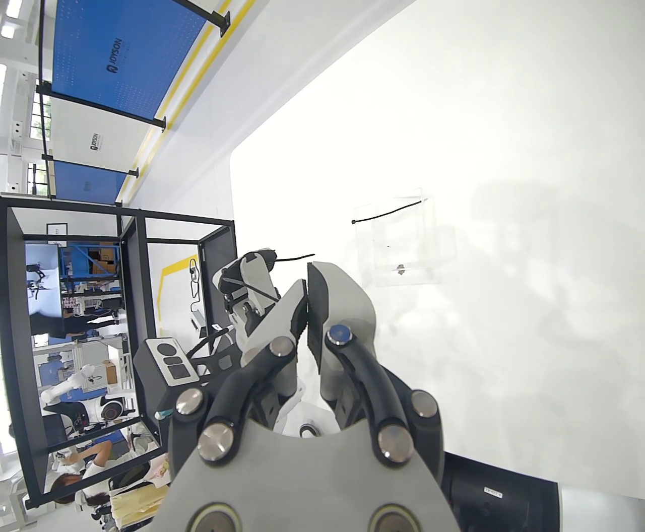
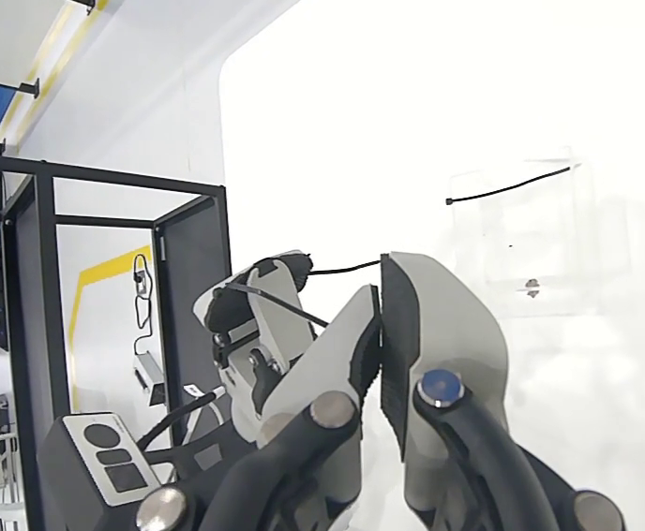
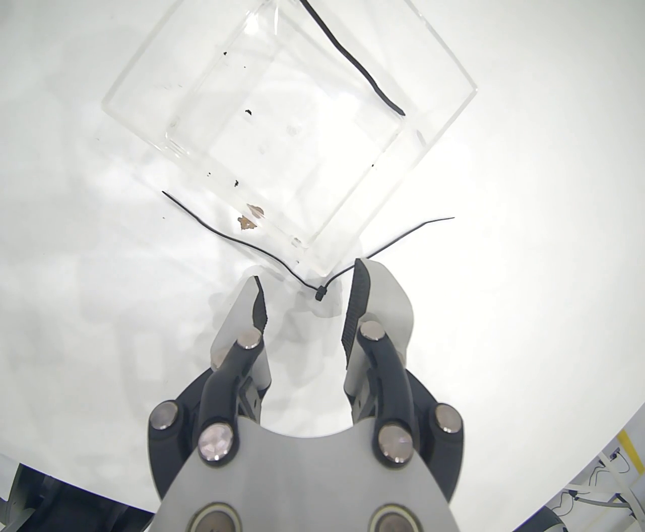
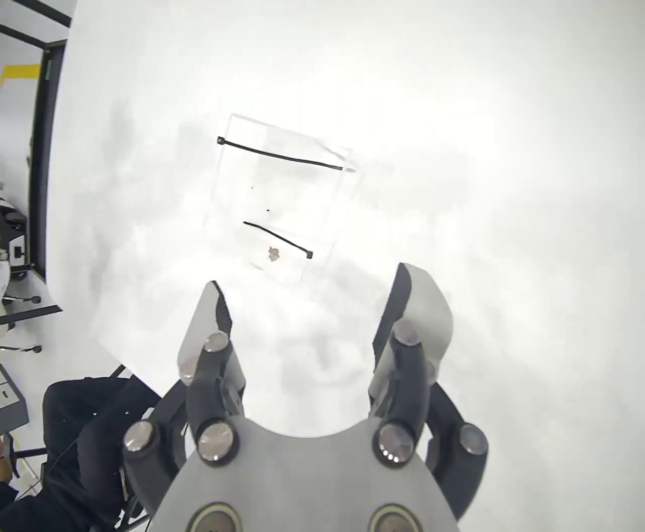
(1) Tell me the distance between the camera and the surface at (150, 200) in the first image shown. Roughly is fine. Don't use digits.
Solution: One hundred twenty-five inches.
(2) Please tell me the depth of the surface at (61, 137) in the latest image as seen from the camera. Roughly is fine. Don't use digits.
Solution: Thirteen inches.
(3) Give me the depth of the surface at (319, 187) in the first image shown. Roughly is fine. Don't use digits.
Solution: Seventeen inches.
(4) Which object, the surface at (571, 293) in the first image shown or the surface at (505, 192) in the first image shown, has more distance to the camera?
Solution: The surface at (505, 192) in the first image shown.
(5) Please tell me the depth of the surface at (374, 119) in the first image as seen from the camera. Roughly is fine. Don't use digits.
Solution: Fourteen inches.
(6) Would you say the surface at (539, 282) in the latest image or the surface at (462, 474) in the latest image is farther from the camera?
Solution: The surface at (539, 282) in the latest image.
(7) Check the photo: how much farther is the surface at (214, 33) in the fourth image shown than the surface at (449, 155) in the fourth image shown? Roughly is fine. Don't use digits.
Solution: Two inches.
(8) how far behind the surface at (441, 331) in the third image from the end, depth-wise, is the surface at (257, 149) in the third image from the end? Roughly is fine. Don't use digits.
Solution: Twenty inches.
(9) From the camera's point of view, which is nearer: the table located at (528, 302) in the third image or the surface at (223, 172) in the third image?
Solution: The surface at (223, 172) in the third image.
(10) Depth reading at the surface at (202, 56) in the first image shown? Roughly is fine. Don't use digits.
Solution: Eighty-six inches.
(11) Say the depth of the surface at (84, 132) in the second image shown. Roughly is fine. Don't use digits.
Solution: One hundred twenty-one inches.
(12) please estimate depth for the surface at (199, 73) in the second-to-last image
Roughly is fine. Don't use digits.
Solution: Four inches.
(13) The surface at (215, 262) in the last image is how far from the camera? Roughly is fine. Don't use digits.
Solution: Ten inches.
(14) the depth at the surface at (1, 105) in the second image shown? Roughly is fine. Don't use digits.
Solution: One hundred fifty-four inches.
